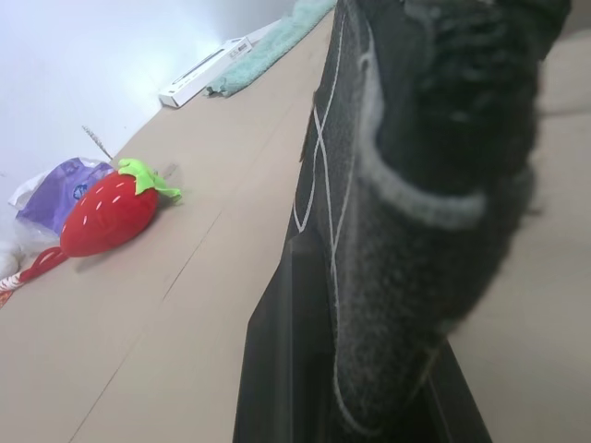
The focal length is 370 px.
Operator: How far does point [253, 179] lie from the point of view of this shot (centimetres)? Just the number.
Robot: 31.4
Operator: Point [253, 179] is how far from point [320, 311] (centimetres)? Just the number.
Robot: 26.0
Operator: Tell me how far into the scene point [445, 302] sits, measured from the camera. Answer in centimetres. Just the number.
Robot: 4.4
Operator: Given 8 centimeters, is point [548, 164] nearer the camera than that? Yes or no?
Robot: No.
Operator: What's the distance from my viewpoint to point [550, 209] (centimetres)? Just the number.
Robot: 15.1
